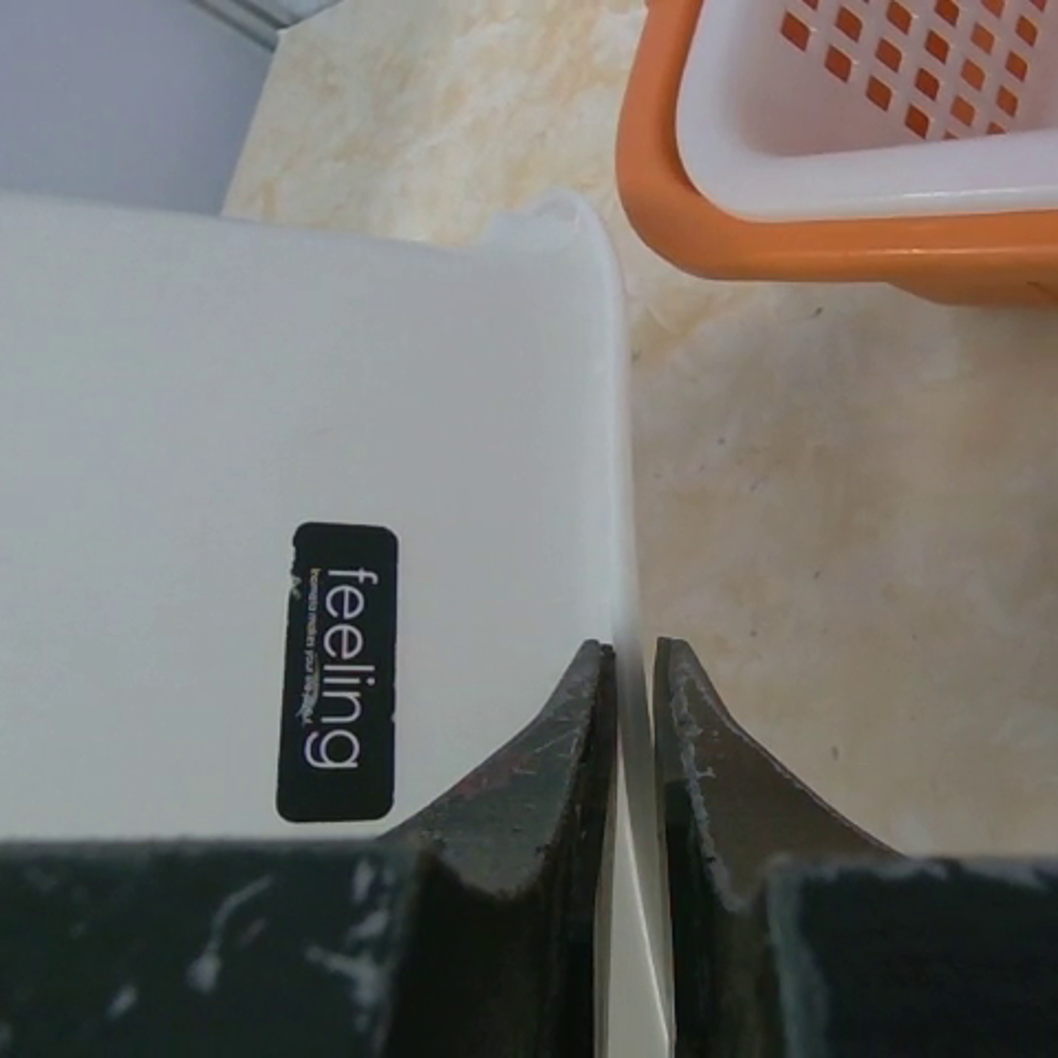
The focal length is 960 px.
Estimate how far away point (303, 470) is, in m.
0.16
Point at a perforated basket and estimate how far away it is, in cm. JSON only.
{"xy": [869, 109], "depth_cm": 23.1}
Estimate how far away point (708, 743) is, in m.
0.10
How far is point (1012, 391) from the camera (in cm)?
26.7
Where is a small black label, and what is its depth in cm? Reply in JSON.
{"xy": [344, 574], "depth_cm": 15.4}
